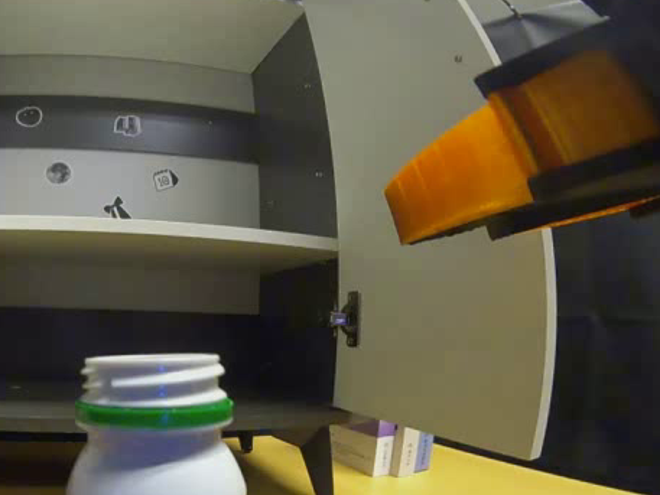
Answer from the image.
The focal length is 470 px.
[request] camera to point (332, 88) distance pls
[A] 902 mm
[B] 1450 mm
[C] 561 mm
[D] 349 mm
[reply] C
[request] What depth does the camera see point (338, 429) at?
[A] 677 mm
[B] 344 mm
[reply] A
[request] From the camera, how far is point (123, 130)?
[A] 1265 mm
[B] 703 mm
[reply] B
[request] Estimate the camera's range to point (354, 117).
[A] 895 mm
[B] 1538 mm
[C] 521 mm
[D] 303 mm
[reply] C
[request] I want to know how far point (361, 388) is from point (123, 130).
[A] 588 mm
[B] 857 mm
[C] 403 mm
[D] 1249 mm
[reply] A
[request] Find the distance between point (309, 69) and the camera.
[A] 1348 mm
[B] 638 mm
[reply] B
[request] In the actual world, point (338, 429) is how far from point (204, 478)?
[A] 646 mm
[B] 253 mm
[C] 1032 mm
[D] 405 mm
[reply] A
